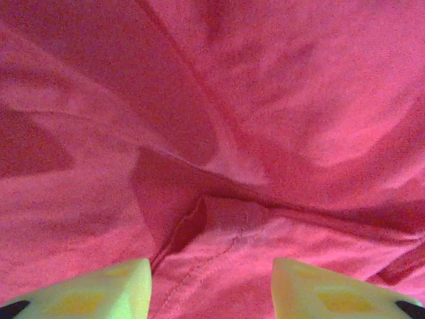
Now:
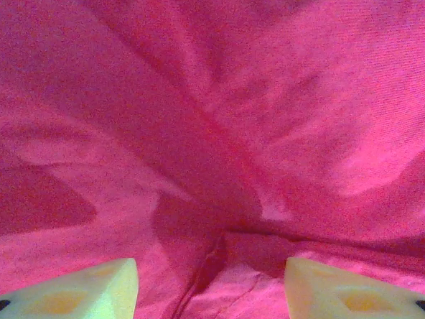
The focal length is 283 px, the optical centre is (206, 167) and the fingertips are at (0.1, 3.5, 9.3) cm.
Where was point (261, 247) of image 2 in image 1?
[239, 214]
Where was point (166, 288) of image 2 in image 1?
[141, 246]
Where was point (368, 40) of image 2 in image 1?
[365, 17]
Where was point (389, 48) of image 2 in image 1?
[381, 28]
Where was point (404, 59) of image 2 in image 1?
[391, 41]
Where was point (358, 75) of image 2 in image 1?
[350, 51]
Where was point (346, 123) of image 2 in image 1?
[330, 97]
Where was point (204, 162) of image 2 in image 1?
[190, 122]
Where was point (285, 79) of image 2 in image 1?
[281, 46]
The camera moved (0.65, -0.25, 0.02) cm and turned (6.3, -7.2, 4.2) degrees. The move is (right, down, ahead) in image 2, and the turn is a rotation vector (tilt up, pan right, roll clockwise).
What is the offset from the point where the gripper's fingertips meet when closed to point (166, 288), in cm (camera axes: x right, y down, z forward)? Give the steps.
In image 1: (141, 246)
Lens distortion: small
With the camera's turn undone = (141, 246) rotated by (-6.3, 7.2, -4.2) degrees = (183, 282)
Disparity in x = 183 - 166 = 17 px
Pixels from centre = 183 - 206 = -23 px
Depth = (focal length · move right - pixels from centre · move ahead) / disparity = (283 · 0.65 - (-23) · 0.02) / 17 = (183.95 - (-0.46)) / 17 = 184.41 / 17 = 10.8 cm
Right of the camera = (x - centre x) · depth / focal length = (166 - 206) · 10.8 / 283 = -1.5 cm
Down from the camera = (y - centre y) · depth / focal length = (288 - 167) · 10.8 / 283 = 4.6 cm
Offset = (right, down, depth) - fingertips = (-1.5, 4.6, 10.8) - (0.1, 3.5, 9.3) = (-1.6, 1.1, 1.5) cm
Would closing now pinch that exact spot? maybe
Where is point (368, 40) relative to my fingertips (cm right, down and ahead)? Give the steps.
In image 1: (365, 17)
Lens distortion: small
With the camera's turn undone = (365, 17) rotated by (-6.3, 7.2, -4.2) degrees = (394, 32)
Disparity in x = 394 - 368 = 26 px
Pixels from centre = 394 - 206 = 188 px
Depth = (focal length · move right - pixels from centre · move ahead) / disparity = (283 · 0.65 - 188 · 0.02) / 26 = (183.95 - 3.76) / 26 = 180.19 / 26 = 6.9 cm
Right of the camera = (x - centre x) · depth / focal length = (368 - 206) · 6.9 / 283 = 3.9 cm
Down from the camera = (y - centre y) · depth / focal length = (40 - 167) · 6.9 / 283 = -3.1 cm
Offset = (right, down, depth) - fingertips = (3.9, -3.1, 6.9) - (0.1, 3.5, 9.3) = (3.8, -6.6, -2.4) cm
Would closing now pinch that exact spot? no
